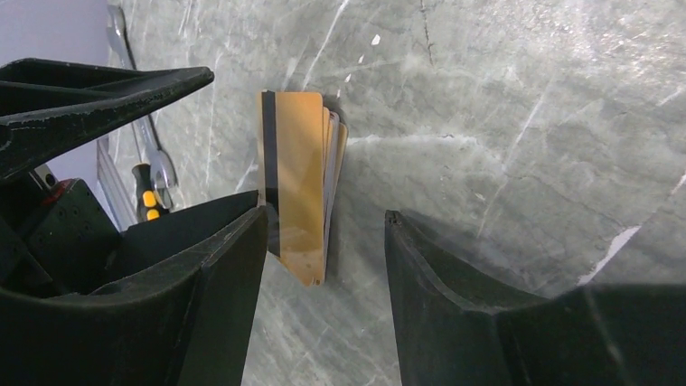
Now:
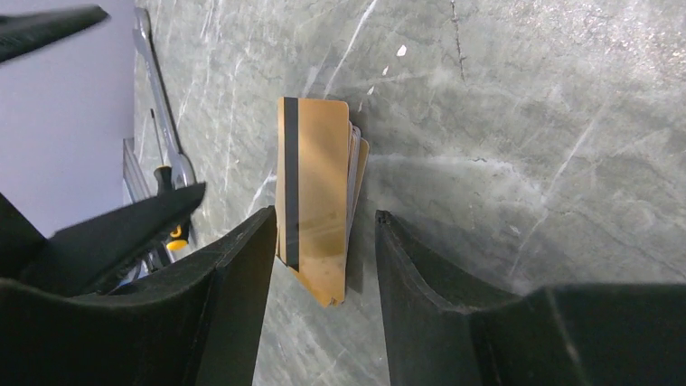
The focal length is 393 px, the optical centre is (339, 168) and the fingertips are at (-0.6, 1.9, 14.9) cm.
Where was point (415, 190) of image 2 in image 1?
[391, 168]
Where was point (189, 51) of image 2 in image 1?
[167, 48]
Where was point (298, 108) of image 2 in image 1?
[275, 102]
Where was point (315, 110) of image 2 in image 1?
[292, 103]
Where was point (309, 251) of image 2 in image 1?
[290, 236]
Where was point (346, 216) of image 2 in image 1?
[326, 201]
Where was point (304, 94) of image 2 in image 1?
[283, 85]
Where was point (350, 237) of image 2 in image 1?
[330, 219]
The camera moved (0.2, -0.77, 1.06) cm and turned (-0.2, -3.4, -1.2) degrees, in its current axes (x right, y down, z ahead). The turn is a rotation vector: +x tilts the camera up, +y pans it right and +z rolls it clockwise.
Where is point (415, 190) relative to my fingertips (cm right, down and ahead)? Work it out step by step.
Match in image 1: (391, 168)
Lens distortion: small
Without the rotation = (391, 168) rotated by (0.2, 3.4, 1.2) degrees = (415, 168)
Parallax in y = 168 − 190 = -22 px
Pixels from centre = 168 − 168 = 0 px
Depth = (focal length × move down − pixels from centre × move ahead) / parallax = (393 × (-0.77) − 0 × 1.06) / (-22) = (-302.61 − 0) / (-22) = -302.61 / (-22) = 13.8 cm
Right of the camera = (x − centre x) × depth / focal length = (415 − 339) × 13.8 / 393 = 2.7 cm
Down from the camera = (y − centre y) × depth / focal length = (190 − 168) × 13.8 / 393 = 0.8 cm
From the fingertips = (right, down, depth) − fingertips = (2.7, 0.8, 13.8) − (-0.6, 1.9, 14.9) = (3.3, -1.1, -1.1) cm
Would closing now pinch that exact spot? maybe
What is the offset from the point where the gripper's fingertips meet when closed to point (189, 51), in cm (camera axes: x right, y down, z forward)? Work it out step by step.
Match in image 1: (167, 48)
Lens distortion: small
Without the rotation = (167, 48) rotated by (0.2, 3.4, 1.2) degrees = (196, 46)
Parallax in x = 196 − 189 = 7 px, too small to triangulate
Estimated depth ≈ 31.3 cm
Right of the camera = (x − centre x) × depth / focal length = (189 − 339) × 31.3 / 393 = -11.9 cm
Down from the camera = (y − centre y) × depth / focal length = (51 − 168) × 31.3 / 393 = -9.3 cm
From the fingertips = (right, down, depth) − fingertips = (-11.9, -9.3, 31.3) − (-0.6, 1.9, 14.9) = (-11.3, -11.2, 16.4) cm
Would closing now pinch that exact spot? no
